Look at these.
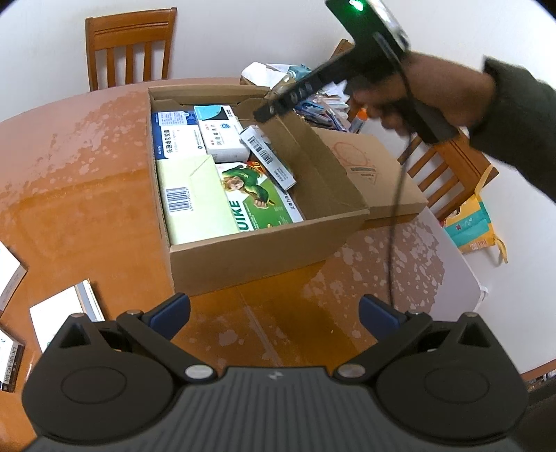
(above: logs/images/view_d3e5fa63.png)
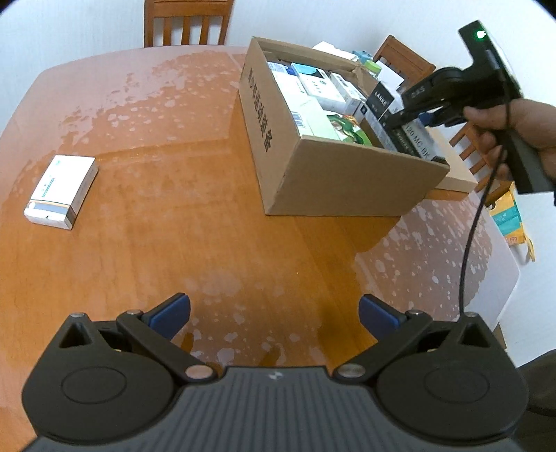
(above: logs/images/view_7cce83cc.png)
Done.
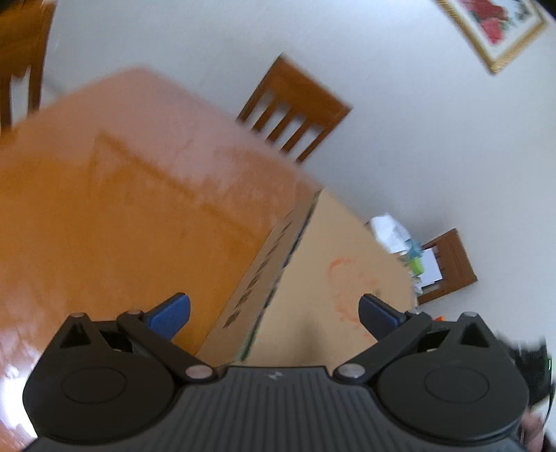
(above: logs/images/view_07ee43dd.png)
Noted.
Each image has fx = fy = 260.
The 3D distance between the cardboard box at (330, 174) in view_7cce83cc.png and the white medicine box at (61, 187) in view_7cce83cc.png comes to 276 mm.
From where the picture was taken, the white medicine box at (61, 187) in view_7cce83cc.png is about 196 mm away.
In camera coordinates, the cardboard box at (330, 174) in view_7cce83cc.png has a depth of 235 mm.
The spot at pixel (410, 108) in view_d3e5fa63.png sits 208 mm from the camera.
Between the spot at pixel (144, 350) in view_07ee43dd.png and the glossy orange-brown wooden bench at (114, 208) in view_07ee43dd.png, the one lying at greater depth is the glossy orange-brown wooden bench at (114, 208) in view_07ee43dd.png.
